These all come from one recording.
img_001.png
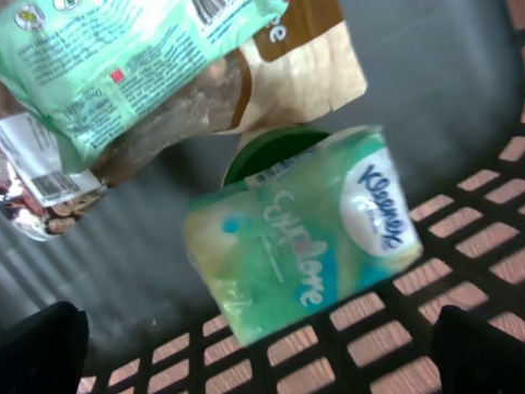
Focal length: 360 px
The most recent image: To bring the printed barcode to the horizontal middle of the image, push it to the right.
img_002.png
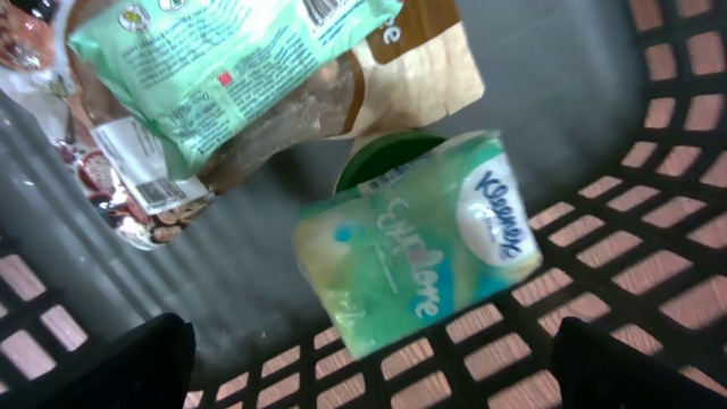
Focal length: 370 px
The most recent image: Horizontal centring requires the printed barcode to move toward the right.
